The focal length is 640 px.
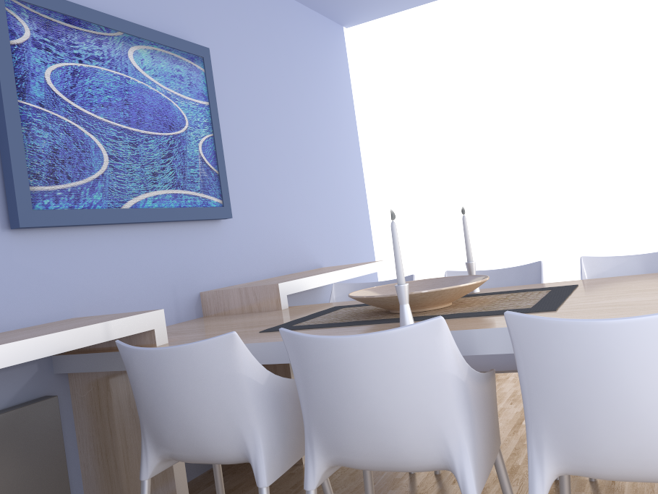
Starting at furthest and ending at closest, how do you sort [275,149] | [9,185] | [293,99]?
[293,99], [275,149], [9,185]

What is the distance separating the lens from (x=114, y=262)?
8.91 feet

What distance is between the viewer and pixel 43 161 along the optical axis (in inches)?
93.7

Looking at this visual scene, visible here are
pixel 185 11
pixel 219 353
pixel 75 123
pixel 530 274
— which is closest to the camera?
pixel 219 353

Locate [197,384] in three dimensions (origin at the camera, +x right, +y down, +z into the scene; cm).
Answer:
(-36, 37, 174)

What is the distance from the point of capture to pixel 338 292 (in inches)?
127

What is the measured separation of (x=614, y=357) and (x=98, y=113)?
7.20 ft

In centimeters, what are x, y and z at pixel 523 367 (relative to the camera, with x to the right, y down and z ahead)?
(42, 26, 137)

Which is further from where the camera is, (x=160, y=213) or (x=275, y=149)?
(x=275, y=149)

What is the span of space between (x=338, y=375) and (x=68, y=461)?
1.42 m

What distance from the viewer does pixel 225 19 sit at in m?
3.65

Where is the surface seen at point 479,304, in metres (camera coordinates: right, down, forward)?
(0.50, 0.19, 2.14)

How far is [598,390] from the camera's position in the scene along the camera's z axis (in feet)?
4.15

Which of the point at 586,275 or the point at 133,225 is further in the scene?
the point at 133,225

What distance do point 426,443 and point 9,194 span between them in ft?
5.53

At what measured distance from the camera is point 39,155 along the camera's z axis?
2.37 m

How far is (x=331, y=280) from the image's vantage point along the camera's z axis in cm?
343

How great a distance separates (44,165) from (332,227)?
2402 mm

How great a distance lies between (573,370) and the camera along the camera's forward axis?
4.21ft

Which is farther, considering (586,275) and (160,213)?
(160,213)

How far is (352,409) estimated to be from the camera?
153 centimetres

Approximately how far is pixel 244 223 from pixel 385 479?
5.25 feet

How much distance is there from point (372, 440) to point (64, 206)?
1557mm
